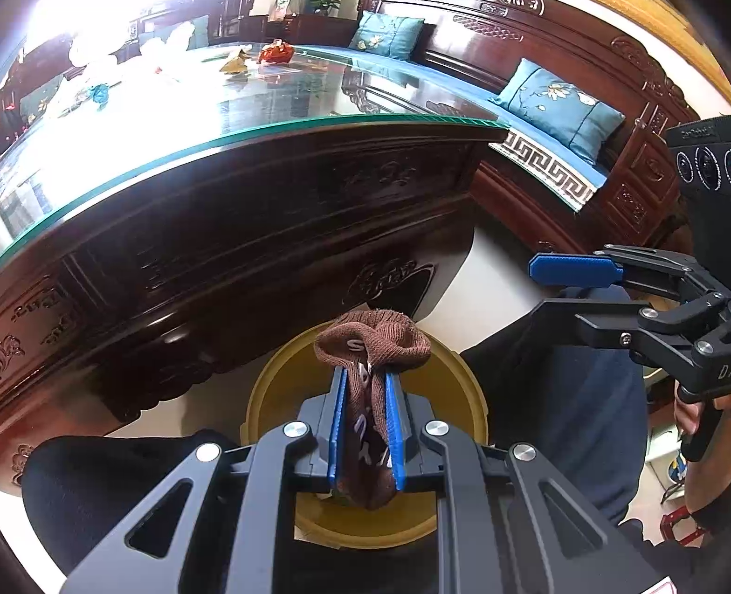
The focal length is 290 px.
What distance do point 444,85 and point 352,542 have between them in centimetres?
126.6

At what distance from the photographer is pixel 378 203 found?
0.308 m

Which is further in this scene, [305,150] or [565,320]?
[305,150]

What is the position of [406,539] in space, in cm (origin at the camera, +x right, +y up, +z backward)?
(4.3, -25.0, -21.6)

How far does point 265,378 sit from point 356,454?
0.234 meters

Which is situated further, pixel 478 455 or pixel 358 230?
pixel 358 230

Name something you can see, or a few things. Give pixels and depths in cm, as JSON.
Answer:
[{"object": "ribbed brown knitted sock", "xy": [374, 347], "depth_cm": 11.4}]

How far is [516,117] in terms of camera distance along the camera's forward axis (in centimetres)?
80.3

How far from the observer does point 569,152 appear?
683 millimetres

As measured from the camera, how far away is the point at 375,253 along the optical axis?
0.351 metres

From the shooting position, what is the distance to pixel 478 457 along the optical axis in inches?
2.47

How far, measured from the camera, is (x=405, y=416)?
0.084m

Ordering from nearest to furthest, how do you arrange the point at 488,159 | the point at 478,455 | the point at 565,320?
the point at 478,455, the point at 565,320, the point at 488,159

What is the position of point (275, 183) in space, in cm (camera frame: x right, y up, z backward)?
(-6.9, 8.7, -20.1)

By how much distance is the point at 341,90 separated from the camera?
9.18 inches

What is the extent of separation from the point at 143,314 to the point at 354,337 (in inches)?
8.17

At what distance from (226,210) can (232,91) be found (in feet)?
0.458

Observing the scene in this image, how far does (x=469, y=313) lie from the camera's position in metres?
0.748
